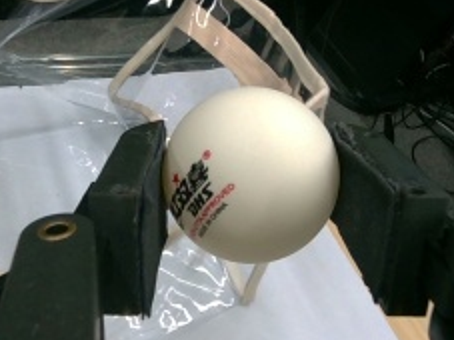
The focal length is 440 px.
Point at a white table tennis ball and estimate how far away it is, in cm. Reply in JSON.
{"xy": [251, 173], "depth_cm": 8.3}
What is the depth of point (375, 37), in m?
1.482
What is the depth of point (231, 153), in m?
0.085
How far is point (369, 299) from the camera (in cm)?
39.7
